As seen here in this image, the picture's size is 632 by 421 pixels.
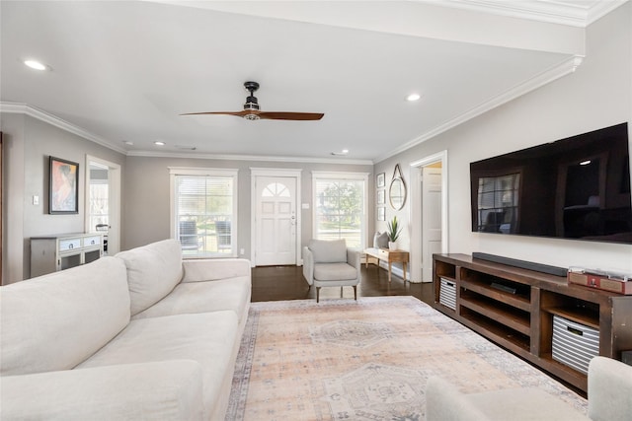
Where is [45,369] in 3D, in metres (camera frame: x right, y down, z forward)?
(-1.02, 0.60, 1.03)

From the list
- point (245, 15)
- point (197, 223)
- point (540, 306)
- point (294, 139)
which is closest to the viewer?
point (245, 15)

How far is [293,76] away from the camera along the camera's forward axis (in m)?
2.44

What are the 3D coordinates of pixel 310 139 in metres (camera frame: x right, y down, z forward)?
(-0.09, -1.18, 4.52)

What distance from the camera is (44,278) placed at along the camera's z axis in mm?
1290

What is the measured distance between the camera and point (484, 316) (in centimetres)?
281

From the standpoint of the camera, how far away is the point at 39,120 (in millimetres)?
3428

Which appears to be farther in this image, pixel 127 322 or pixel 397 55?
pixel 397 55

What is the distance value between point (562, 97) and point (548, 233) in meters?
1.13

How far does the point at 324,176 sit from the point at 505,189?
3832 mm

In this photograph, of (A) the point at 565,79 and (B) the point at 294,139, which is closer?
(A) the point at 565,79

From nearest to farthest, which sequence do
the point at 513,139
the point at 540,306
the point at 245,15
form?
the point at 245,15
the point at 540,306
the point at 513,139

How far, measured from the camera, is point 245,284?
268 centimetres

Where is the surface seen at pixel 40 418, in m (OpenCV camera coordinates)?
(-0.77, 0.58, 0.76)

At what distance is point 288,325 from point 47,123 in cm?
405

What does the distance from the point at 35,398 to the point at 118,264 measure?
42.5 inches

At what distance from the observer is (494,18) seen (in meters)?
1.91

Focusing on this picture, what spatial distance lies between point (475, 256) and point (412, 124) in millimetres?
1940

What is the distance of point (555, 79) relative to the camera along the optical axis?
228 centimetres

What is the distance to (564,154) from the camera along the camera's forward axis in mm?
2143

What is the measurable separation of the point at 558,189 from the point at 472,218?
39.0 inches

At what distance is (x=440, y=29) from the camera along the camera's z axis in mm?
1838

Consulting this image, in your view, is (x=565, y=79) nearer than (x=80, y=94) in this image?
Yes
